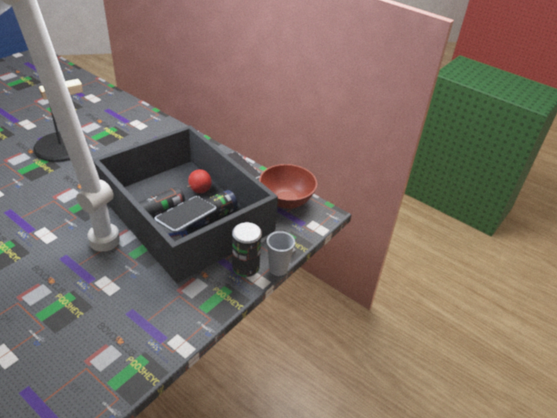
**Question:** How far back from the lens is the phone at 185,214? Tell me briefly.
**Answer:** 1.27 m.

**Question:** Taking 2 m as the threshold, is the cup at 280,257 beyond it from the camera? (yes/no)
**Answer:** no

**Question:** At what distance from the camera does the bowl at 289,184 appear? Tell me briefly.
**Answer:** About 1.48 m.

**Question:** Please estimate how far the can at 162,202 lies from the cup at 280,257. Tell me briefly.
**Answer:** Around 0.37 m, point to point.

